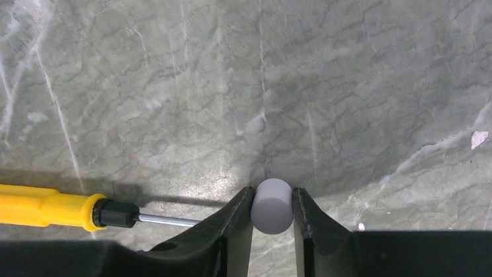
Query: Is the yellow-handled screwdriver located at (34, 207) on the left or right of the gripper as seen in the photo? Answer in a sentence.
Result: Measured against the claw, the yellow-handled screwdriver lies left.
